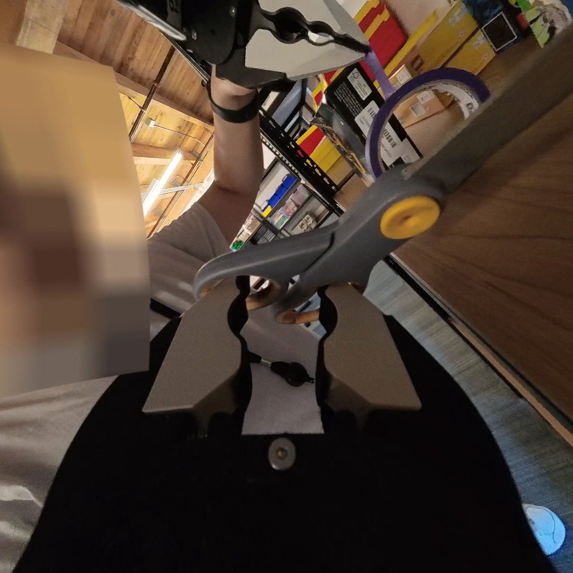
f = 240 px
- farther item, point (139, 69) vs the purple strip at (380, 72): Point (139, 69).
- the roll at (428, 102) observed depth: 396 millimetres.
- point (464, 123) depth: 62 millimetres.
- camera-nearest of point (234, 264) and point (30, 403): Point (234, 264).
